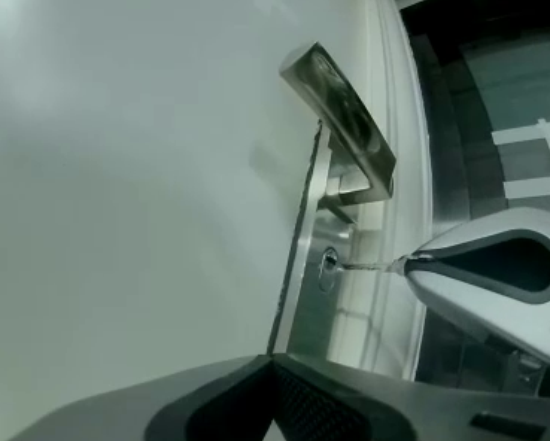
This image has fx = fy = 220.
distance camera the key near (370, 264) Somewhere near 20.9cm.
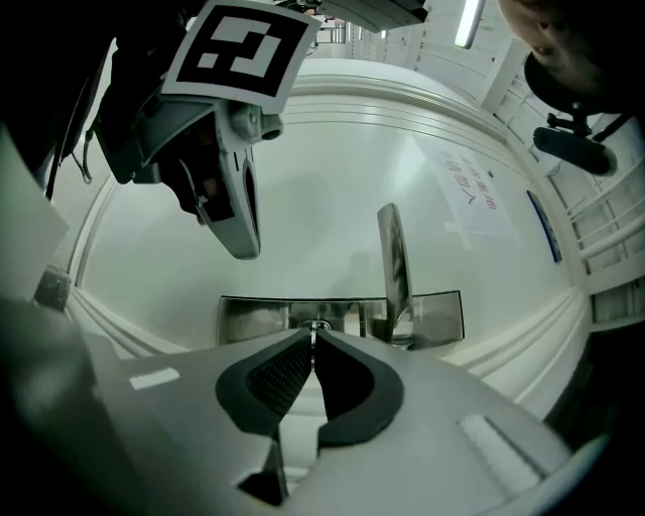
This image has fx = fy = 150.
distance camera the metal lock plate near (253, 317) Somewhere near 16.8cm.
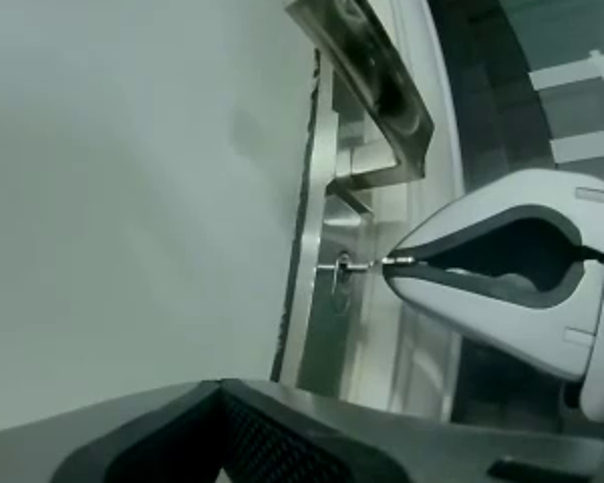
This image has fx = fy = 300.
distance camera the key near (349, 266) Somewhere near 18.9cm.
